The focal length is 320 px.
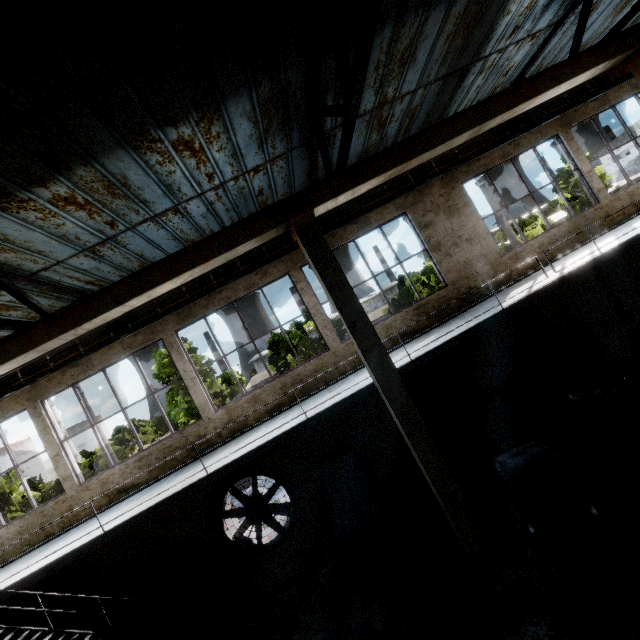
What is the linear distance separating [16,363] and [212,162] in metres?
5.54

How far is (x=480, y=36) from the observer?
704 centimetres

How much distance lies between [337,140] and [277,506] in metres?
9.87

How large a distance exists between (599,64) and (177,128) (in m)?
9.11

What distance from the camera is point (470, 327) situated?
7047 millimetres

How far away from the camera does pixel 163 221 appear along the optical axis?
24.5 ft

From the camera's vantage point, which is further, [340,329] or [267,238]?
[340,329]

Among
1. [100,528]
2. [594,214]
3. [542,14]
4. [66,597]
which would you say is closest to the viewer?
[100,528]

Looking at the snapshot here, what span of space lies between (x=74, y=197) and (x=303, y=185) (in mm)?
5534

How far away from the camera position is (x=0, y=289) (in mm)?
6824

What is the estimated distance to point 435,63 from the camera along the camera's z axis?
7.12 meters

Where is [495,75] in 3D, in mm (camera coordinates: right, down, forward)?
(4880, -6799, 8898)

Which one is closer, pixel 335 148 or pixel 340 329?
pixel 335 148

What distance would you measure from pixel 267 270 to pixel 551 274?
7564 mm

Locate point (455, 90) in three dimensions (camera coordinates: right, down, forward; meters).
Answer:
(3.63, -6.15, 8.58)

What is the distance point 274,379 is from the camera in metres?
9.29

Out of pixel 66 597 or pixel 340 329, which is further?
pixel 340 329

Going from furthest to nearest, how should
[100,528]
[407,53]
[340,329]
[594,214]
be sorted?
[340,329] → [594,214] → [100,528] → [407,53]

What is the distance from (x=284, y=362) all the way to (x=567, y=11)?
77.1ft

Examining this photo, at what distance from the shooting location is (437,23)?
6.06 m

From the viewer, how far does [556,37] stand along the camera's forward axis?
866cm

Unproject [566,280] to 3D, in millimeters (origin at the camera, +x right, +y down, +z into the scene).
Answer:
(5663, -907, 7352)

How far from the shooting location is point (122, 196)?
611 cm
